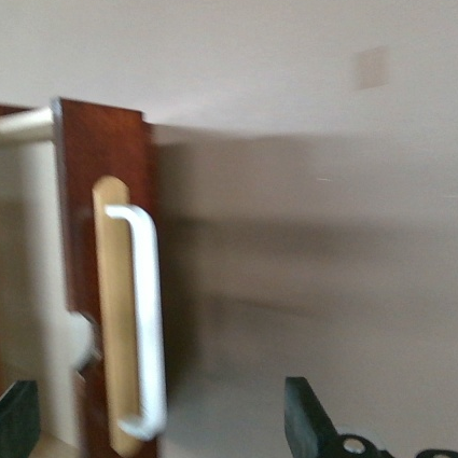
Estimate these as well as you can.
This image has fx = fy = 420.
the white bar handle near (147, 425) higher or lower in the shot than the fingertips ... lower
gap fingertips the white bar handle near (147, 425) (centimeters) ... 16.8
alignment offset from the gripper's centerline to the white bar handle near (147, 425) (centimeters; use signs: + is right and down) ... -1.8, 11.1
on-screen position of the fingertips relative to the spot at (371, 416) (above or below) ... above
